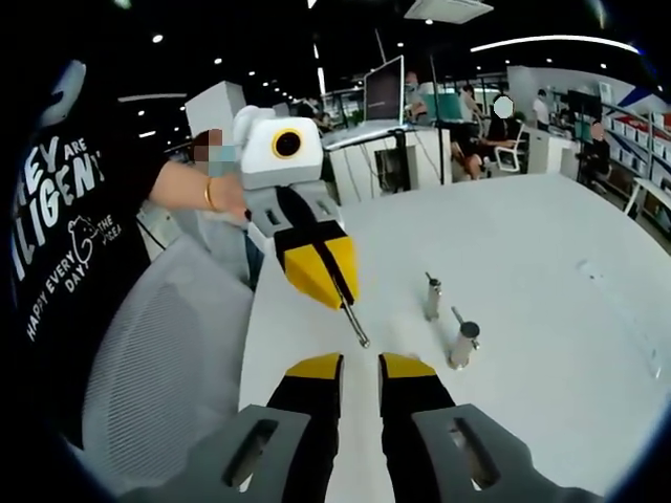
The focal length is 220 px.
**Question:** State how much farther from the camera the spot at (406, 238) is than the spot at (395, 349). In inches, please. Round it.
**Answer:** Roughly 7 in

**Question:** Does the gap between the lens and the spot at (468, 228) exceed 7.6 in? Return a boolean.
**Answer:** True

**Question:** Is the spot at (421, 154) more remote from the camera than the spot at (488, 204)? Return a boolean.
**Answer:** True

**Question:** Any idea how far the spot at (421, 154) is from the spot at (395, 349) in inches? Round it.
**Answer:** Roughly 81 in

